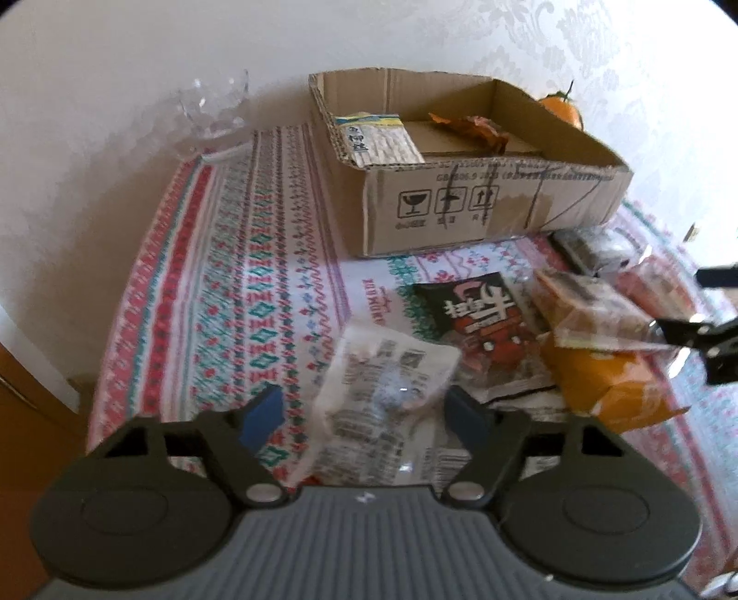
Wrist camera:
| farthest of the black-and-red packet near 480,314 and the crumpled orange-brown wrapper near 475,132 | The crumpled orange-brown wrapper |
| the yellow-topped cracker packet near 378,139 depth | 0.291 m |
| point 181,275-point 220,472 closer to camera | Point 220,472 |
| the black-and-red packet near 480,314 distance from the crumpled orange-brown wrapper near 475,132 | 0.231 m |
| the open cardboard box near 461,208 camera distance | 0.208 m |
